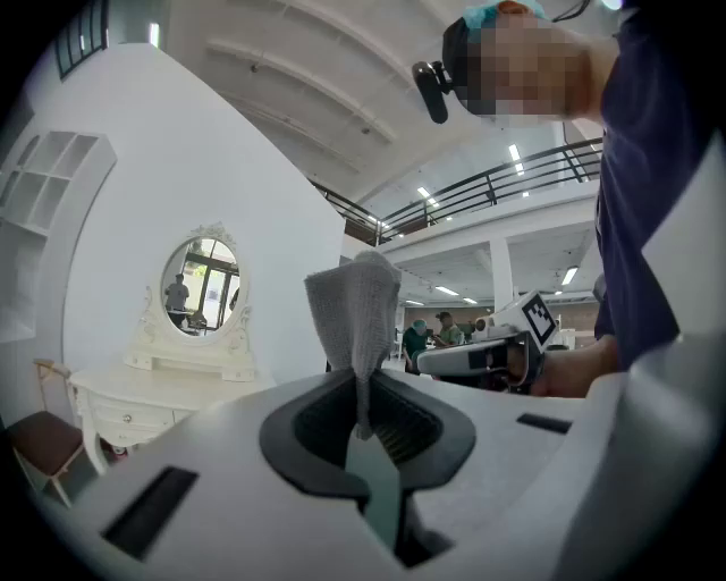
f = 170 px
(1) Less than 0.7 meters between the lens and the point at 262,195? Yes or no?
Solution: no
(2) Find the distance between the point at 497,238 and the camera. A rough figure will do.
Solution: approximately 1.7 meters
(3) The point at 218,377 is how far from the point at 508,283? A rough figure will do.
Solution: approximately 2.6 meters
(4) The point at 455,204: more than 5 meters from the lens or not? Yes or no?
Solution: no
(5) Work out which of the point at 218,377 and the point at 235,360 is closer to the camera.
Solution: the point at 218,377
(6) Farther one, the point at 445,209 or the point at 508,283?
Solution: the point at 445,209
